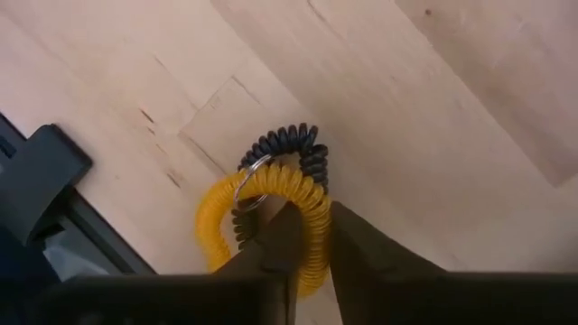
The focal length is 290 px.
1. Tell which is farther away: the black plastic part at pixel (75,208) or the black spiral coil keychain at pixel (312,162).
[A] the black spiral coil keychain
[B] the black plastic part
[B] the black plastic part
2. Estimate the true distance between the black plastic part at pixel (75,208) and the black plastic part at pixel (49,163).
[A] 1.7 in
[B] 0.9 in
[B] 0.9 in
